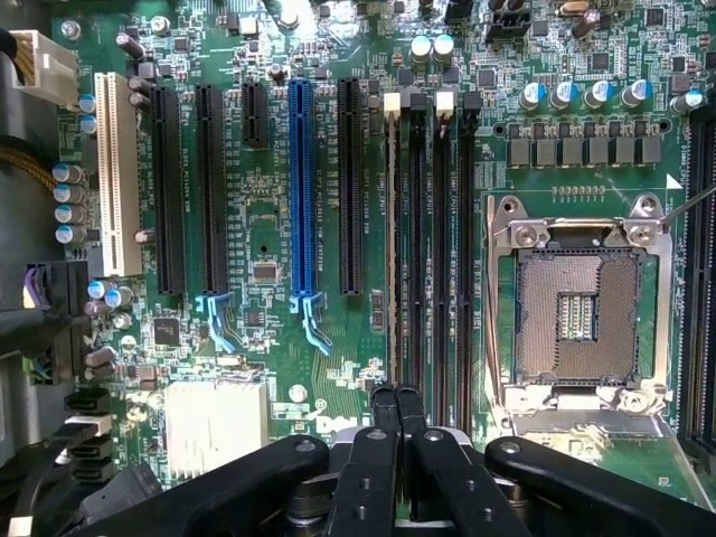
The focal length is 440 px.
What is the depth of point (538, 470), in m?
0.094
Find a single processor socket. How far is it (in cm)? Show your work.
Pixel: (583, 312)
Opposite edges: (578, 218), (578, 406)
Span in the image = 406 − 218 = 188 px
True span ≈ 8.0 cm
Distance from the camera = focal length × true span / span in the image = 440 × 8.0 / 188 = 18.7 cm
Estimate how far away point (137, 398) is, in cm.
20.8
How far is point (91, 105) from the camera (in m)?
0.190
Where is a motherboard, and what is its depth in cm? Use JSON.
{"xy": [281, 190], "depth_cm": 19.5}
